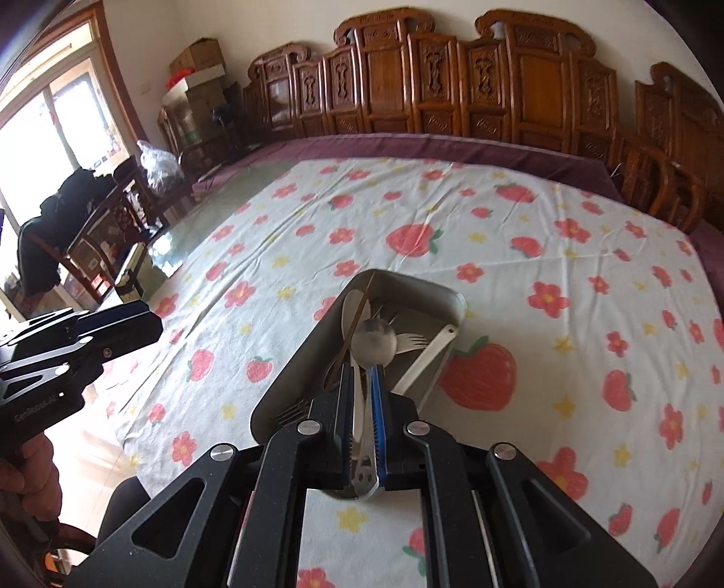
The distance between the camera and the cloth at x=520, y=235 comes out to 36.2 cm.
With the tray at x=289, y=375 set to zero depth, the spot at pixel x=196, y=187 sits at 107.0 cm.
Relative to the camera, the metal spoon at x=373, y=346 sits at a depth of 25.6 cm.
The spot at pixel x=159, y=198 is at a depth of 130.7 cm.
The spot at pixel x=284, y=179 is farther from the camera than the spot at pixel x=408, y=221 by 24.5 cm.
In this image, the depth of the spot at pixel x=388, y=99 is roughly 103.9 cm.
